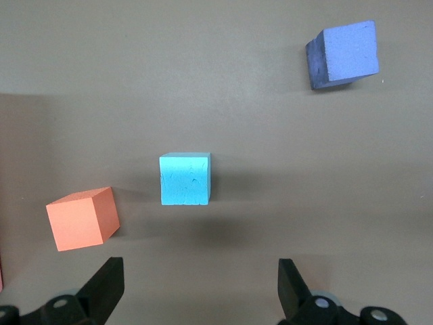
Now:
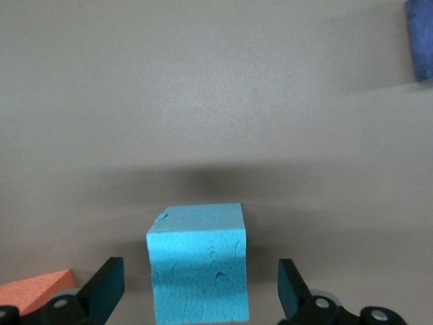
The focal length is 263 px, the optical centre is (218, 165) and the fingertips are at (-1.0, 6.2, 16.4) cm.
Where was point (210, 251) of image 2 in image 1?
[190, 167]
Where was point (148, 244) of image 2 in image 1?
[159, 162]
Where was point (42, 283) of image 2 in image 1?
[96, 191]
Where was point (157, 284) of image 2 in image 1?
[163, 183]
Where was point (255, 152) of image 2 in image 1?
[220, 124]
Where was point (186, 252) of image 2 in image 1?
[178, 167]
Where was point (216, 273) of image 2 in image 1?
[192, 179]
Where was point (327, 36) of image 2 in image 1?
[263, 61]
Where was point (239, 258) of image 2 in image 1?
[203, 171]
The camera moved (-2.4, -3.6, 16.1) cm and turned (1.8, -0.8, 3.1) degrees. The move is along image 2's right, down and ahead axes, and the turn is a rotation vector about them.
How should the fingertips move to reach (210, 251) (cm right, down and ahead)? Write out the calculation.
In image 1: (190, 167)
Lens distortion: small
Corrected for the turn = (190, 167) rotated by (-1.8, 0.8, -3.1) degrees = (194, 177)
Disparity in y = 177 − 251 = -74 px
Pixels from centre = 177 − 165 = 12 px
Depth = (focal length × move down − pixels from centre × move ahead) / disparity = (263 × (-3.6) − 12 × 16.1) / (-74) = (-946.8 − 193.2) / (-74) = -1140 / (-74) = 15.4 cm
Right of the camera = (x − centre x) × depth / focal length = (210 − 218) × 15.4 / 263 = -0.5 cm
Down from the camera = (y − centre y) × depth / focal length = (251 − 165) × 15.4 / 263 = 5.0 cm
Offset = (right, down, depth) − fingertips = (-0.5, 5.0, 15.4) − (-1.0, 6.2, 16.4) = (0.5, -1.2, -1.0) cm
If I closed now, would that point be between the fingertips? maybe
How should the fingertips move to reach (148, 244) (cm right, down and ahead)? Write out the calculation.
In image 1: (159, 162)
Lens distortion: small
Corrected for the turn = (159, 162) rotated by (-1.8, 0.8, -3.1) degrees = (163, 173)
Disparity in y = 173 − 244 = -71 px
Pixels from centre = 173 − 165 = 8 px
Depth = (focal length × move down − pixels from centre × move ahead) / disparity = (263 × (-3.6) − 8 × 16.1) / (-71) = (-946.8 − 128.8) / (-71) = -1075.6 / (-71) = 15.1 cm
Right of the camera = (x − centre x) × depth / focal length = (148 − 218) × 15.1 / 263 = -4.0 cm
Down from the camera = (y − centre y) × depth / focal length = (244 − 165) × 15.1 / 263 = 4.5 cm
Offset = (right, down, depth) − fingertips = (-4.0, 4.5, 15.1) − (-1.0, 6.2, 16.4) = (-3.0, -1.7, -1.3) cm
If I closed now, would that point be between the fingertips? maybe
